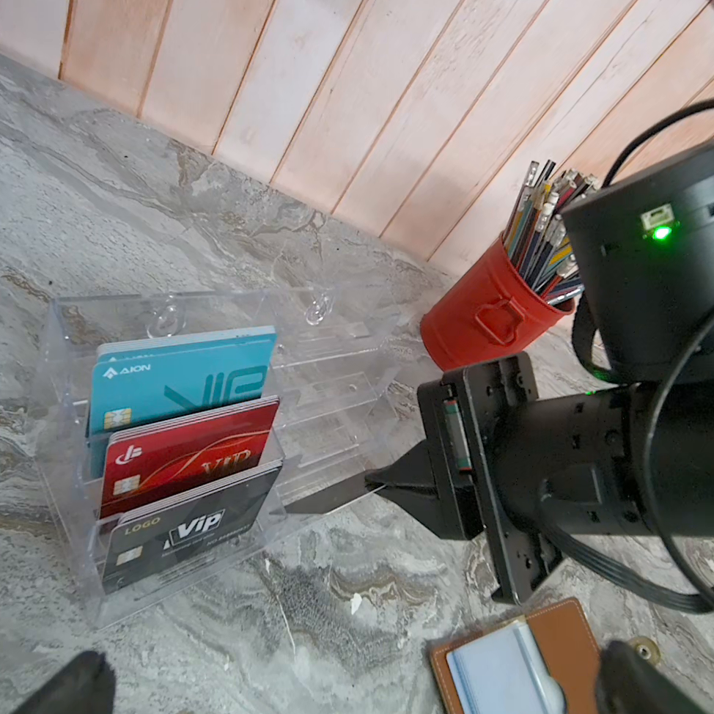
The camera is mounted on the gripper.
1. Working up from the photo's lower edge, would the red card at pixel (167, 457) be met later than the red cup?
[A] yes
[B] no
B
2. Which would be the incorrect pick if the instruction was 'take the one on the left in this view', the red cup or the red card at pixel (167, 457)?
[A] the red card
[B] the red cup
B
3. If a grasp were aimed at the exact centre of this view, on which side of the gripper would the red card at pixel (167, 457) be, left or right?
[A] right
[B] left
B
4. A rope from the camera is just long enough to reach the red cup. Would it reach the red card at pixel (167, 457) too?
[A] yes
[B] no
A
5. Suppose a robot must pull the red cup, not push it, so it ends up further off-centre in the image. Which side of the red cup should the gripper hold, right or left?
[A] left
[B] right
B
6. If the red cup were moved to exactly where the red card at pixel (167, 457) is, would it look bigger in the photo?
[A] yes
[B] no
A
